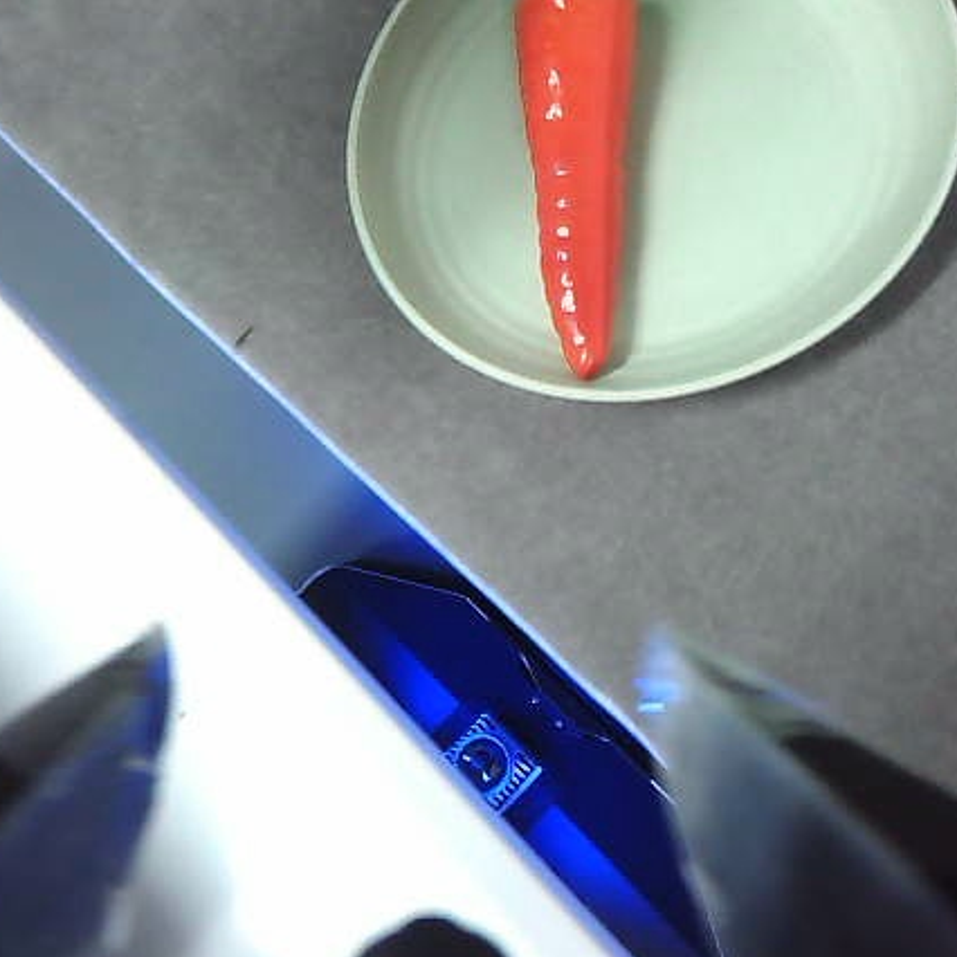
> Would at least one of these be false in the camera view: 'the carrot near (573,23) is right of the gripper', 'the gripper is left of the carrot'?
No.
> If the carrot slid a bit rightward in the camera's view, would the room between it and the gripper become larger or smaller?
Larger.
